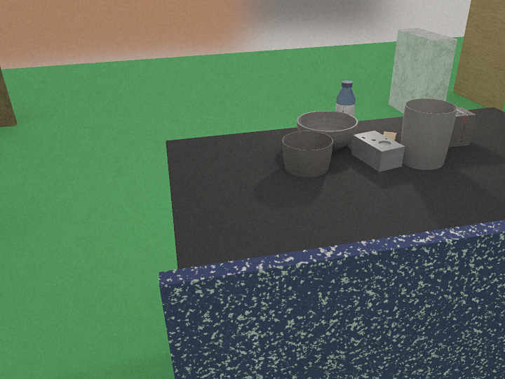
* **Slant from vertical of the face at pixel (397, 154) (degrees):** 0
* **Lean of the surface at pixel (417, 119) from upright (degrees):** 1
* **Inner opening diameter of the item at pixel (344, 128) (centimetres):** 15.5
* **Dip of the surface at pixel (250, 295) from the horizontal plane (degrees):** 90
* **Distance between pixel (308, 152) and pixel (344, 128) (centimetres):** 27.3
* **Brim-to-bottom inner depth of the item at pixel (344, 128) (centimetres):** 6.9
